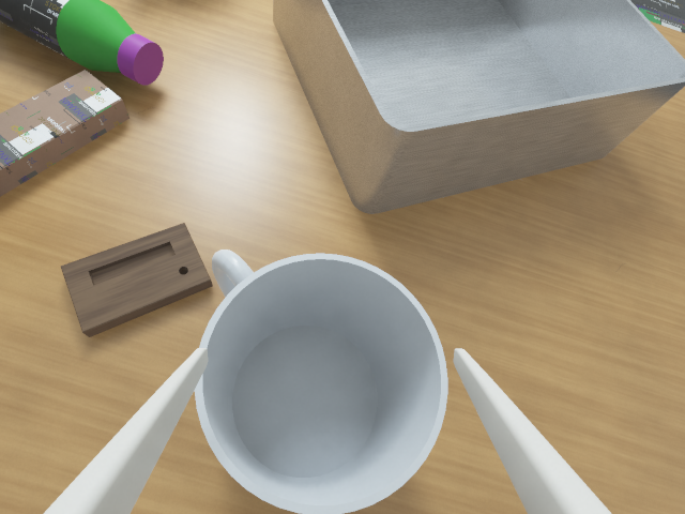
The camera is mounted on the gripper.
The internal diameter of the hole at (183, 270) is 0.5 cm.
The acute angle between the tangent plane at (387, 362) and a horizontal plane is 86°.
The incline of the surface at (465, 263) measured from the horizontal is 0°.
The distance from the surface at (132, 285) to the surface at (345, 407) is 13.9 cm.
